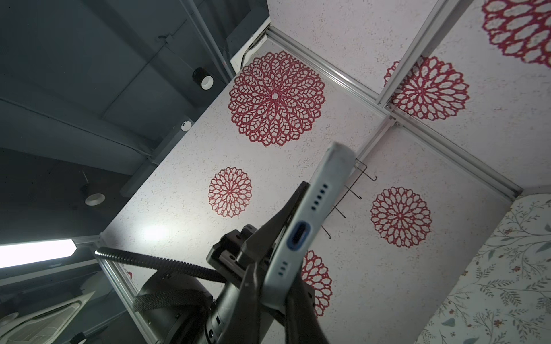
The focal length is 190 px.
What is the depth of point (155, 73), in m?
2.541
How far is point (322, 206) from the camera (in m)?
0.070
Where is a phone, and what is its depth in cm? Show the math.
Pixel: (331, 173)
Endpoints: (267, 306), (344, 145)
Size in pixels = sqrt((344 - 267)**2 + (306 - 145)**2) = 178 px
True size ~ 6.6 cm
Depth = focal length * true size / size in pixels = 190 * 6.6 / 178 = 7.0 cm
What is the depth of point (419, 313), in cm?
53.4
